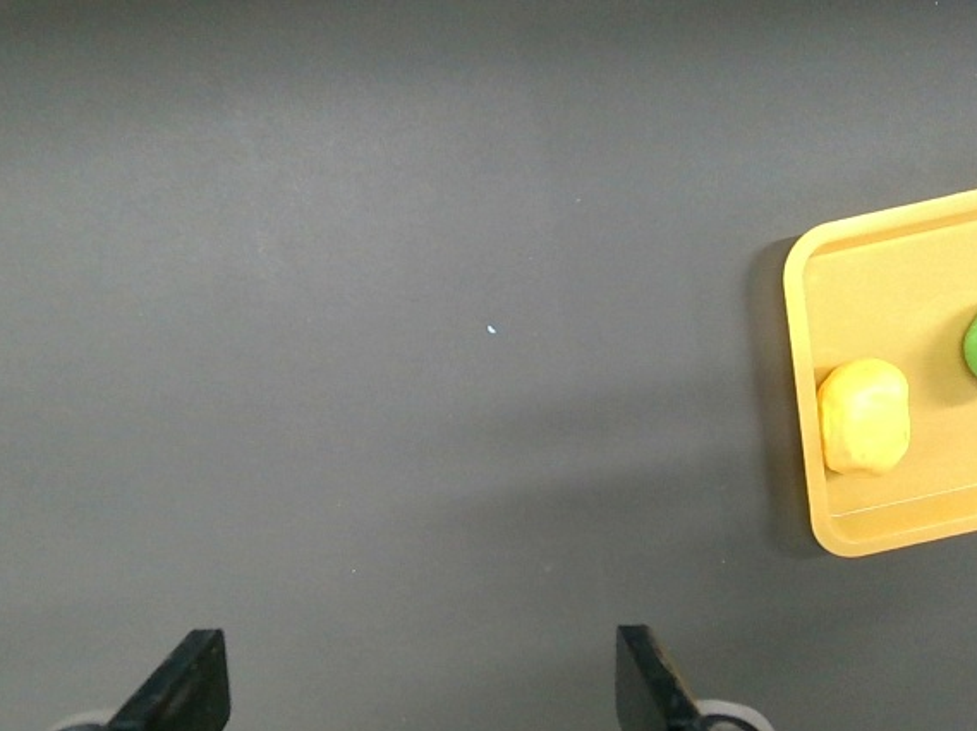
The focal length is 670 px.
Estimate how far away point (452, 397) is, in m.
0.516
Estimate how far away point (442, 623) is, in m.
0.553
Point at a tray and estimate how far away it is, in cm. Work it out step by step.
Position in the image: (890, 283)
Opposite edges: (893, 209), (931, 539)
Apparent span = √((931 - 893)² + (539 - 209)²) = 332 px
Physical span ≈ 26.4 cm
Distance from the camera = focal length · physical span / apparent span = 670 · 26.4 / 332 = 53.3 cm
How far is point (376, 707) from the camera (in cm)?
56.6
